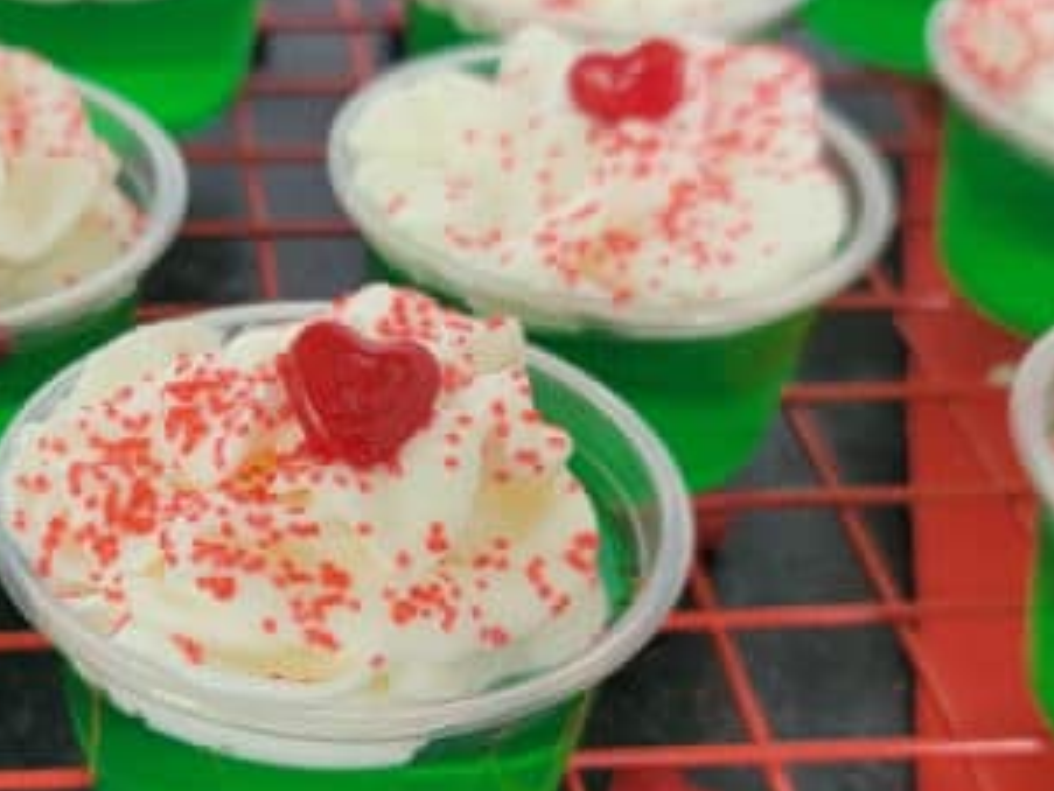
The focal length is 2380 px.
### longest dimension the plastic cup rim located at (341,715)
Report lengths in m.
Approximately 0.058 metres

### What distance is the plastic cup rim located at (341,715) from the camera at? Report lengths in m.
Approximately 0.205 metres

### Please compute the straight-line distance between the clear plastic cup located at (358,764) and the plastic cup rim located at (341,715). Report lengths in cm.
Approximately 0.7 centimetres

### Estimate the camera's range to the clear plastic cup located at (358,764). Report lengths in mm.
Approximately 210 millimetres

